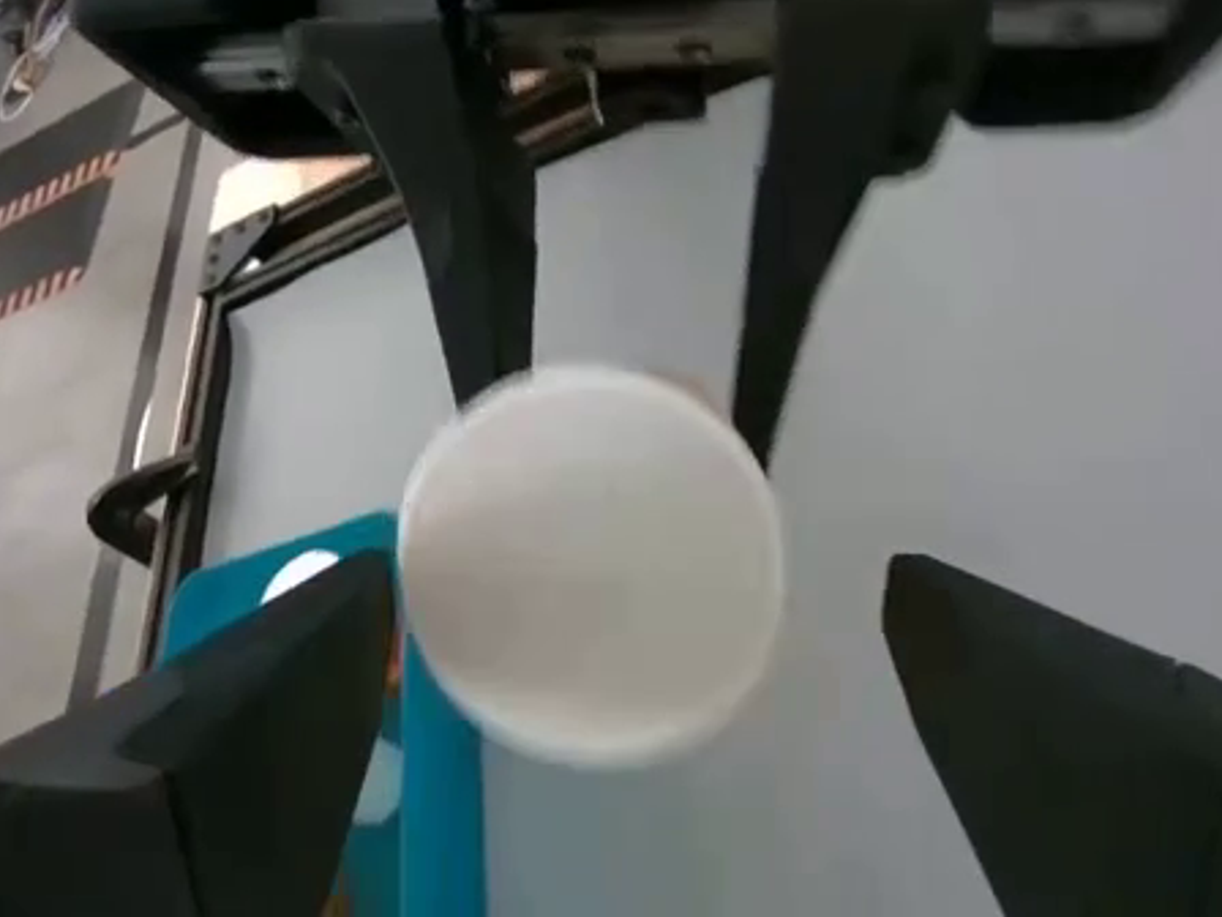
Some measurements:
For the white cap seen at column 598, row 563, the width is 4 centimeters.
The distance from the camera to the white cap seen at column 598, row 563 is 10 centimeters.
